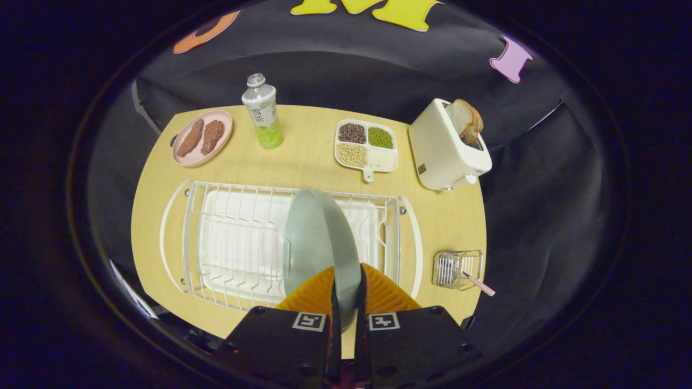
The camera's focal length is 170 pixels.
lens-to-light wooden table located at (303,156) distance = 40.0 cm
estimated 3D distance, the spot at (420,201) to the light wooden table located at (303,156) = 32.9 cm
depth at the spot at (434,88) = 40.3 cm
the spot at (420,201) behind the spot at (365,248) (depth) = 8.7 cm
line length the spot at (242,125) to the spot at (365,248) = 50.9 cm
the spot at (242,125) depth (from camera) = 39.1 cm
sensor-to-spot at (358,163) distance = 41.5 cm
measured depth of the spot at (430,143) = 37.7 cm
